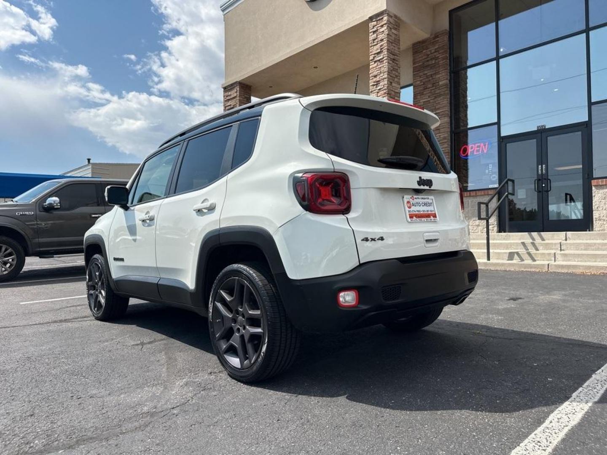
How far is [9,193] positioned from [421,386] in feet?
69.8

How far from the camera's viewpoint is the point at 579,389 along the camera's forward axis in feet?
8.73

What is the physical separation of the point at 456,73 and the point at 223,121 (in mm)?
10470

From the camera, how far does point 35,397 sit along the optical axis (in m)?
2.83

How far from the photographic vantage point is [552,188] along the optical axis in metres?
10.2

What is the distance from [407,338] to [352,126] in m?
2.03

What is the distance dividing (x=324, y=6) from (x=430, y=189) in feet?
36.1

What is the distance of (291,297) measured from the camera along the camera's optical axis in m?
2.61

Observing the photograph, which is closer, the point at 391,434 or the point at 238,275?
the point at 391,434

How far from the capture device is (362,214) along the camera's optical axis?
2596mm

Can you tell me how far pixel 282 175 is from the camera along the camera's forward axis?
2.71 m

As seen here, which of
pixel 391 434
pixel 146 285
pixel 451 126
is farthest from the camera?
pixel 451 126

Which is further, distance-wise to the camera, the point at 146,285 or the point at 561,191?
the point at 561,191

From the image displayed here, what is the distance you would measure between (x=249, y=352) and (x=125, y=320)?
282cm

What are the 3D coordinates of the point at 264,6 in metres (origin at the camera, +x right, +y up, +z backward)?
(-1.28, 7.24, -14.10)

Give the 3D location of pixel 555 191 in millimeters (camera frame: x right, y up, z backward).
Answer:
(5982, 845, -10188)

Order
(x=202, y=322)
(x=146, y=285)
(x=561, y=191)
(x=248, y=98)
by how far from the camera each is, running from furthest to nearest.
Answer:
(x=248, y=98)
(x=561, y=191)
(x=202, y=322)
(x=146, y=285)

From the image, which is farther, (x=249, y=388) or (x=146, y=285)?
(x=146, y=285)

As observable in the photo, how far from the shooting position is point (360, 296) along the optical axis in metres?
2.49

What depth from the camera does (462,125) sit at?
12.0 meters

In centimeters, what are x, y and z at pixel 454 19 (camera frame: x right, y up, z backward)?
(420, 580, -1196)

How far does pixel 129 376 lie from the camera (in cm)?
318

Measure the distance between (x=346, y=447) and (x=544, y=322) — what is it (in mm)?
3201
